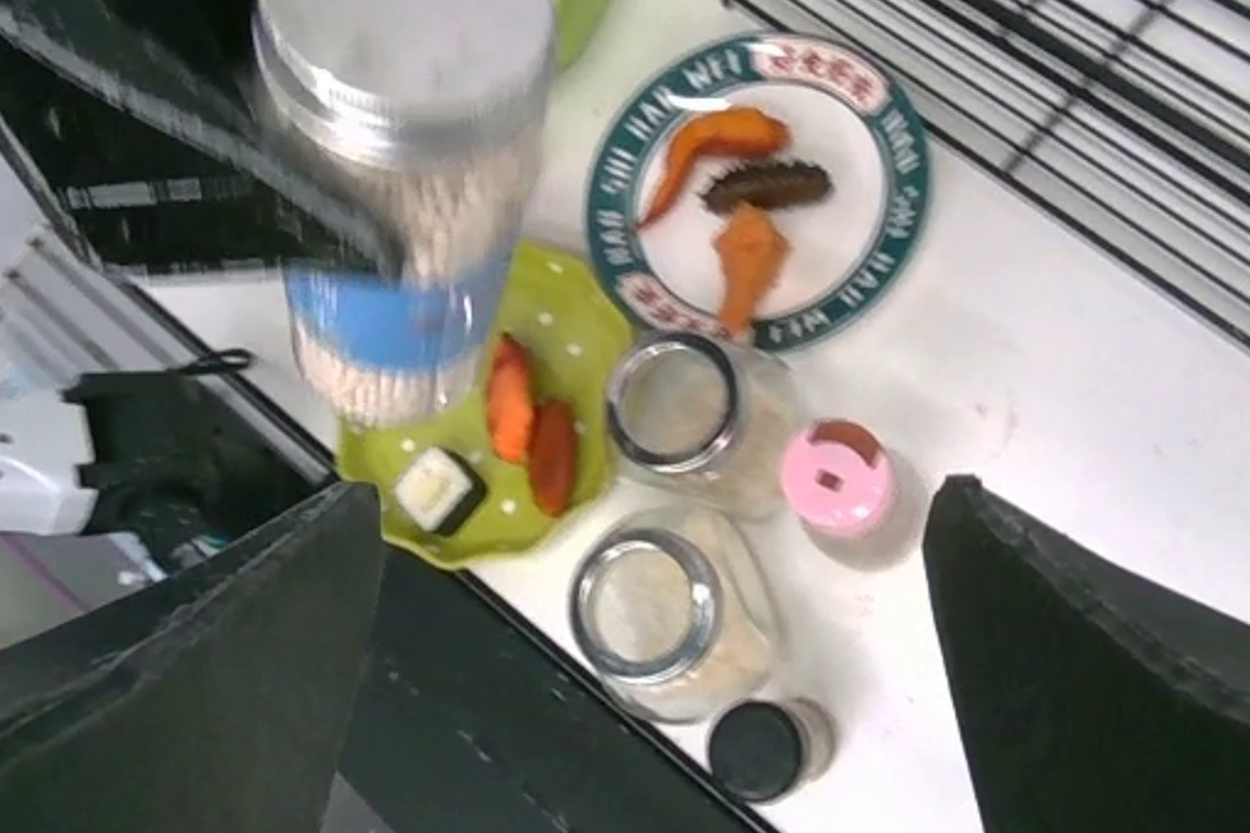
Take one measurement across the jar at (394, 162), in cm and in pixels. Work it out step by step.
Real size ≈ 5.1 cm
Opposite edges: (286, 156), (536, 171)
Apparent size = √((536 - 286)² + (171 - 156)²) = 250 px
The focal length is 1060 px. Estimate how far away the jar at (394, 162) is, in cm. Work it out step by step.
Depth = focal length × real size / apparent size = 1060 × 5.1 / 250 = 21.6 cm
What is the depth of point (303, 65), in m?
0.193
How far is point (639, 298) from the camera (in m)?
0.610
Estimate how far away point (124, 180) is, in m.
0.230
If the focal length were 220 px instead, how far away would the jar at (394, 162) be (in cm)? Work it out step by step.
Depth = focal length × real size / apparent size = 220 × 5.1 / 250 = 4.5 cm
